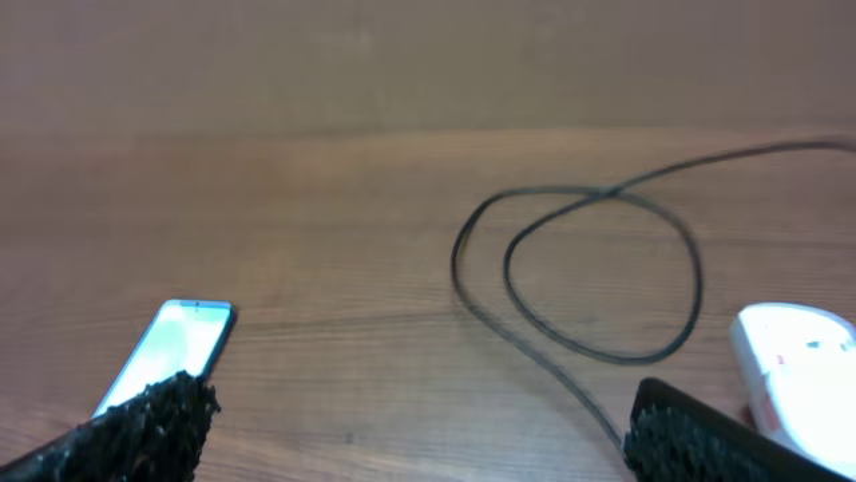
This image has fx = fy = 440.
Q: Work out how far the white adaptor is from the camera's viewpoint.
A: 27.5cm
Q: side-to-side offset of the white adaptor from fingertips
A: right by 23.5cm
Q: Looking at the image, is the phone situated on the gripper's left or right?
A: left
